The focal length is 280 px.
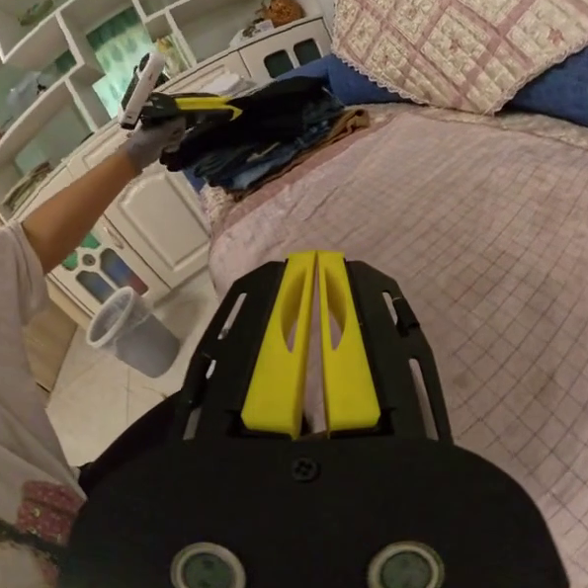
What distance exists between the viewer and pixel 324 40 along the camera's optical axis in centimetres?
114.6

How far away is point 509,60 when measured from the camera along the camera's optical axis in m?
0.29

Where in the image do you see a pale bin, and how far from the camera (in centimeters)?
[129,333], 126.6 centimeters

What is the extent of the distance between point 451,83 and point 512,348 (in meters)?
0.61

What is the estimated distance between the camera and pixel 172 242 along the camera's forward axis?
1.60 meters

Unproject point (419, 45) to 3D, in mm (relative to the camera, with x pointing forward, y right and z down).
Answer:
(457, 296, -600)

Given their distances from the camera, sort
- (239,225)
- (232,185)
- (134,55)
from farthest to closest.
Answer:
1. (134,55)
2. (232,185)
3. (239,225)

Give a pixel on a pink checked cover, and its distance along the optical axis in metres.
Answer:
(560, 250), 0.205 metres

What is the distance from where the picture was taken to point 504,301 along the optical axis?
0.22 metres

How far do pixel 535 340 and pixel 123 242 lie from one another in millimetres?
1820

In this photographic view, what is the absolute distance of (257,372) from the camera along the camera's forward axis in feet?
0.24

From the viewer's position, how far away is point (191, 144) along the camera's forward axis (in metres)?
0.62

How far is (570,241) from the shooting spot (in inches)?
7.94

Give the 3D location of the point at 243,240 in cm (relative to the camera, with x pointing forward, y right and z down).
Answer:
(54.0, -10.1, -10.3)

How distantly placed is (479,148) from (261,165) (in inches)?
21.13

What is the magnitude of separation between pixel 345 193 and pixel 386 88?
0.48 meters

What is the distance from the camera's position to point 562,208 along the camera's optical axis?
22.5cm

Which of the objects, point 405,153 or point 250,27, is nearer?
point 405,153

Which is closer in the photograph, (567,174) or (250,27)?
(567,174)
